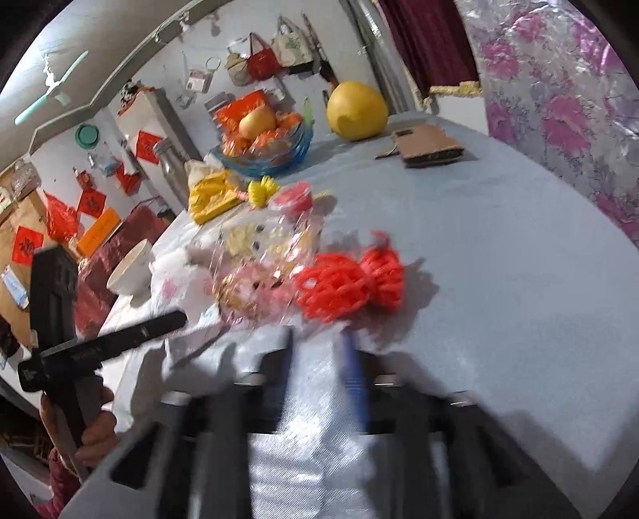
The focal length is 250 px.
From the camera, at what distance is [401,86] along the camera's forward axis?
5.418ft

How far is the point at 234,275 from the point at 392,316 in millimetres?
131

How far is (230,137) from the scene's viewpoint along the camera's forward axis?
46.0 centimetres

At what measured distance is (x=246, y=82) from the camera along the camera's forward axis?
172.3cm

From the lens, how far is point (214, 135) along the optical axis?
2.102 m

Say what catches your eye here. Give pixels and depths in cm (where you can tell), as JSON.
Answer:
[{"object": "worktop", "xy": [499, 280], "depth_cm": 13.0}, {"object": "red foam net", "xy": [348, 280]}]

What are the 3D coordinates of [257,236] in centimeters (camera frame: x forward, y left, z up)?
(22.3, 6.0, 3.3)

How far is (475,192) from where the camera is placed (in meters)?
0.201

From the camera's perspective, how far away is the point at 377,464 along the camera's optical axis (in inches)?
3.50

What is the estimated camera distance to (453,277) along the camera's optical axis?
149 millimetres

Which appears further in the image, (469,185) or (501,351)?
(469,185)

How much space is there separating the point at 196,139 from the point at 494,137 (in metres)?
2.683

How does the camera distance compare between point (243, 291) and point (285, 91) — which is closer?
point (243, 291)

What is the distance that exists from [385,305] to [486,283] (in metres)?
0.071

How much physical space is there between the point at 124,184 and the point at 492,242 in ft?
10.831

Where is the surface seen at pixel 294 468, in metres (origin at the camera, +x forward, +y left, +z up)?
(0.100, 0.015, -0.106)

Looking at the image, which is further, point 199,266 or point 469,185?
point 199,266

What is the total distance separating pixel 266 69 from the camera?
1.601 metres
